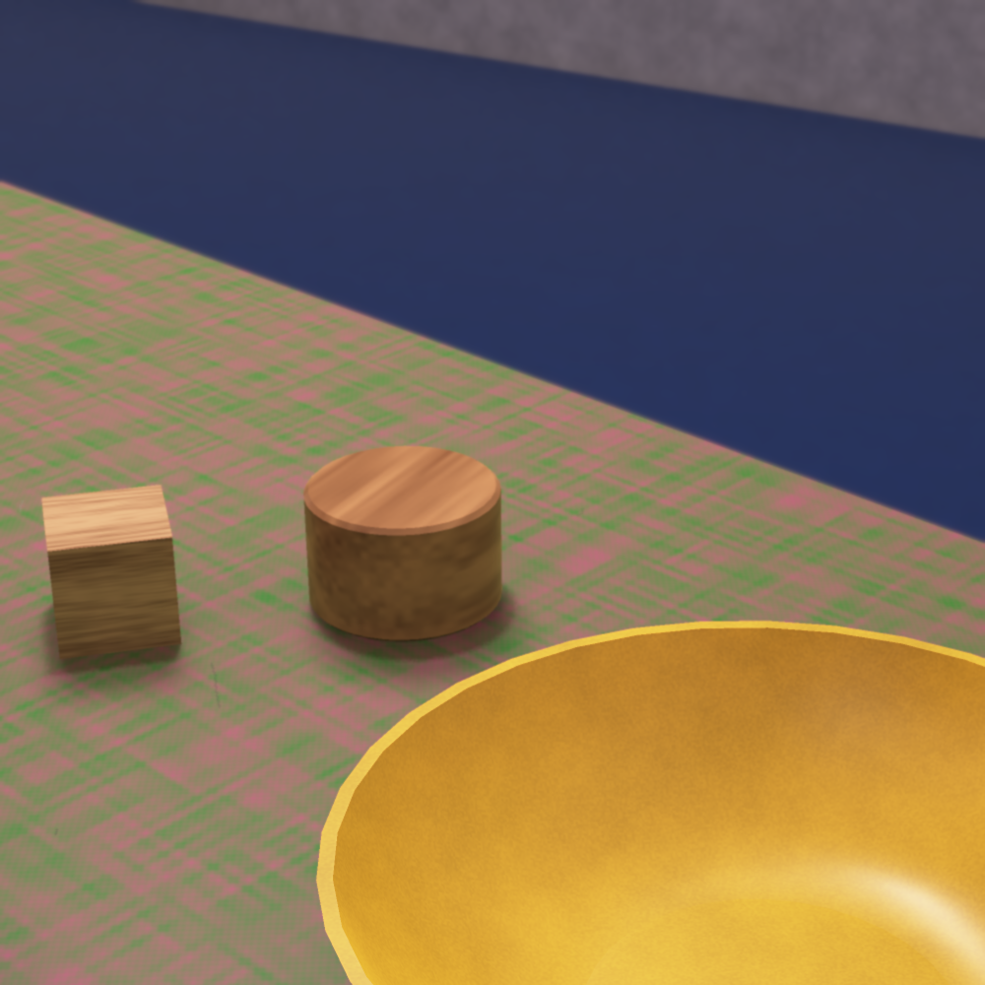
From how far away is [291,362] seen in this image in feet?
2.390

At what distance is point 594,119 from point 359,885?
3626mm

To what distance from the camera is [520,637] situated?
562mm

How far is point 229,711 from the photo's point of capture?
1.742 feet

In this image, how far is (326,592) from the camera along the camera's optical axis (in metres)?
0.563

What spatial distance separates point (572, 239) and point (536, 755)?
9.654 feet

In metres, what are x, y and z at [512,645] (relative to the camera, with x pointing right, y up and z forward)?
(0.005, -0.039, 0.558)

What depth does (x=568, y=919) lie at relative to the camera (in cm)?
44.7

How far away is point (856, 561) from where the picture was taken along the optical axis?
0.597 meters

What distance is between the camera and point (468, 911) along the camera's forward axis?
434 millimetres

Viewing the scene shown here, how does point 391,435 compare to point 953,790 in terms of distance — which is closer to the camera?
point 953,790

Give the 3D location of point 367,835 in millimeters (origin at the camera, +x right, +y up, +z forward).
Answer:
(-24, -67, 422)

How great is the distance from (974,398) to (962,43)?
3.907 ft

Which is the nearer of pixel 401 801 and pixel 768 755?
pixel 401 801

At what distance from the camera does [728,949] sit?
0.440 m

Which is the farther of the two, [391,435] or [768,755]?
[391,435]

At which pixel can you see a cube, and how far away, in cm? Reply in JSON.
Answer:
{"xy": [111, 571], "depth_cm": 54.7}

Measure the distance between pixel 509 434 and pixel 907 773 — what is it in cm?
23.8
